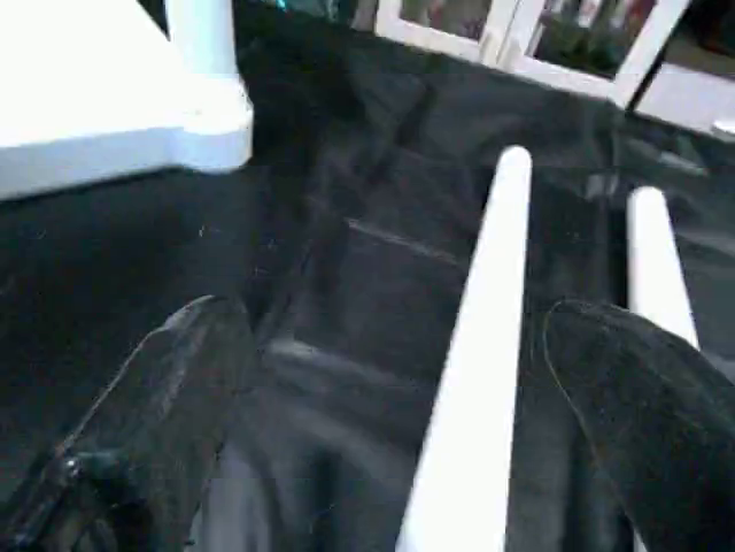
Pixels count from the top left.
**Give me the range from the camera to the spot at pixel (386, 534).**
Looks like 17.6 cm.

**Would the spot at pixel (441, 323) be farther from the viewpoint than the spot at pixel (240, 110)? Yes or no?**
No

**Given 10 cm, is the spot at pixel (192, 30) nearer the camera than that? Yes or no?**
No

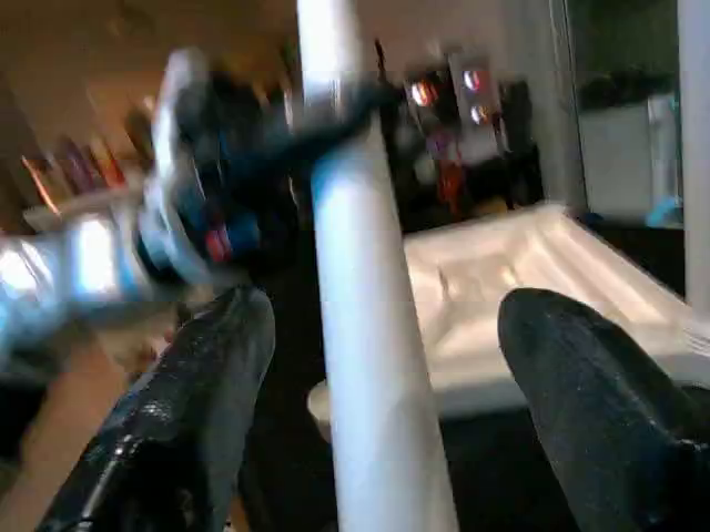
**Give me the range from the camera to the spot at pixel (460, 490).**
Looks like 32.7 cm.

